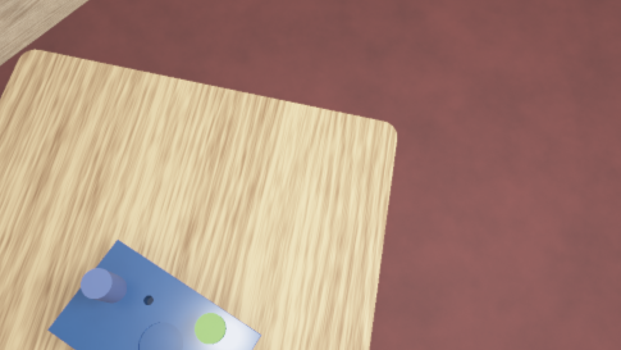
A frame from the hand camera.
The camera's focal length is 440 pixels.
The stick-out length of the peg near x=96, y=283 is 3.9 cm.
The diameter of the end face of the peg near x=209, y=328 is 2.4 cm.
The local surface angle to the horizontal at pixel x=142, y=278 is 0 deg.
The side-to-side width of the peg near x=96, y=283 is 2.3 cm.
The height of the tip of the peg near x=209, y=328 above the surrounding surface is 1.3 cm.
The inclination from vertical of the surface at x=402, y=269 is 90 deg.
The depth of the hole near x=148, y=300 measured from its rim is 1.3 cm.
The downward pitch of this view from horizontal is 68 deg.
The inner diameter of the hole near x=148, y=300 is 0.8 cm.
